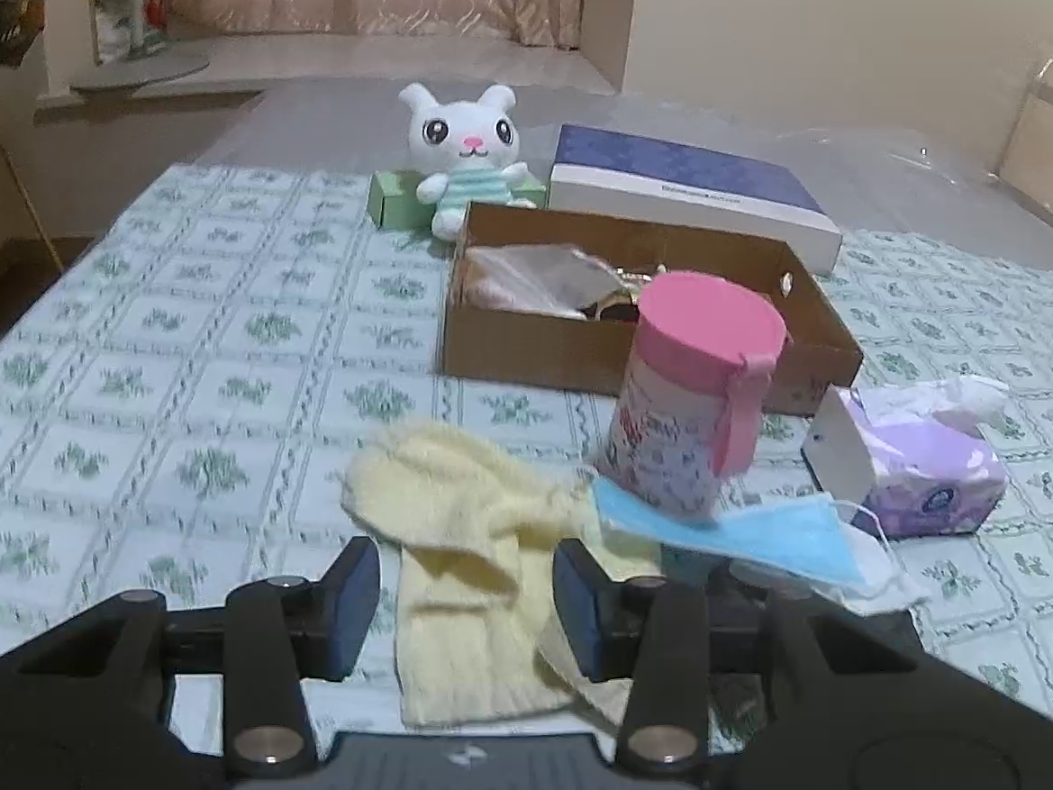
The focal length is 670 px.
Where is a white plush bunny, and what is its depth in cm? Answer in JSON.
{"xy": [461, 145], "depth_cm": 66.2}
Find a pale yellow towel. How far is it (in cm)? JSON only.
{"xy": [481, 645], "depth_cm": 33.0}
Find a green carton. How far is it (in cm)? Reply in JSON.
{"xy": [395, 206], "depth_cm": 71.2}
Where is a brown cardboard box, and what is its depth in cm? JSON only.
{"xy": [485, 344], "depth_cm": 49.7}
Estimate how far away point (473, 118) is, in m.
0.670
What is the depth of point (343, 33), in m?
1.998
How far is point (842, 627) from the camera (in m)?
0.076
